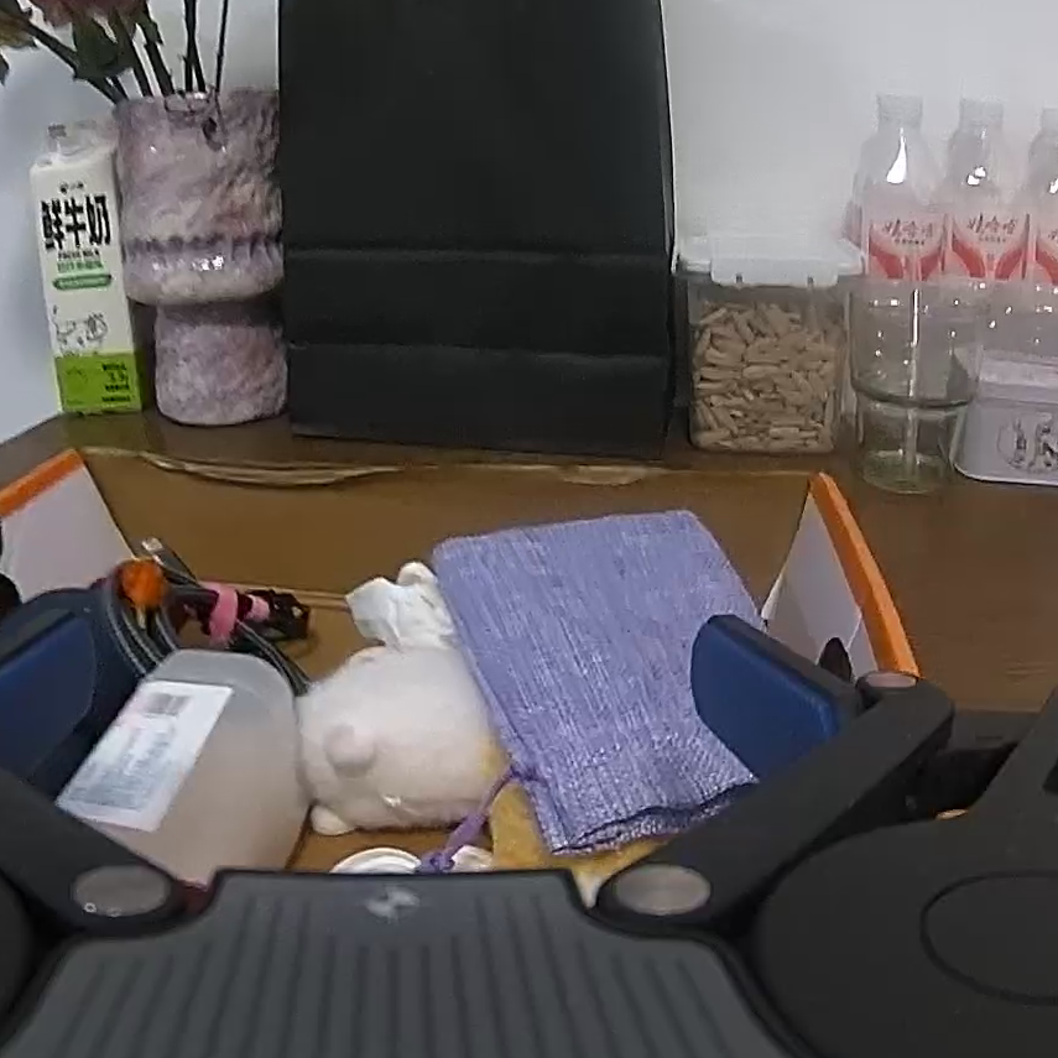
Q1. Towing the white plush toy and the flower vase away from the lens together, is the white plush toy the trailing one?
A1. Yes.

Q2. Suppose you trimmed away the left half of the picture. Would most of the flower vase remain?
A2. No.

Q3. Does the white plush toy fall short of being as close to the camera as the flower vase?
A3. No.

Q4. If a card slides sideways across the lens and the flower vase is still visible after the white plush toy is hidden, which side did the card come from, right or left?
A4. Right.

